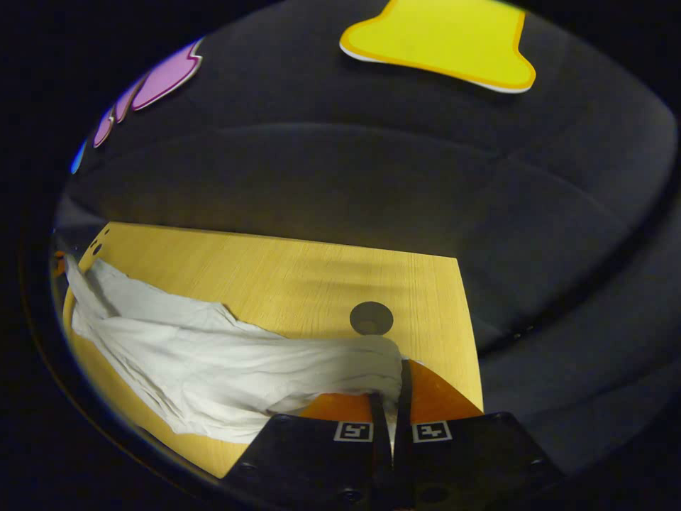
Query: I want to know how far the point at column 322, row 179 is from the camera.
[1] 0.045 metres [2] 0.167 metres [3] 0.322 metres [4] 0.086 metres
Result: 3
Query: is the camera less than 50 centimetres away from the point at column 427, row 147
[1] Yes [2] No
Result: 1
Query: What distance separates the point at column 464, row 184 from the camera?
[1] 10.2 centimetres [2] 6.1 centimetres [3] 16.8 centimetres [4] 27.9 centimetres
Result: 4
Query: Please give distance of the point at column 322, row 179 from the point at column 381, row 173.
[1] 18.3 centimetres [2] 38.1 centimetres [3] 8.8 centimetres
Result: 3
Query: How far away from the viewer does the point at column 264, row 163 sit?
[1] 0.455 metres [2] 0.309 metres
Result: 2
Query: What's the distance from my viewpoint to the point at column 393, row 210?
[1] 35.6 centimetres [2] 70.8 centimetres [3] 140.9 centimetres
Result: 1
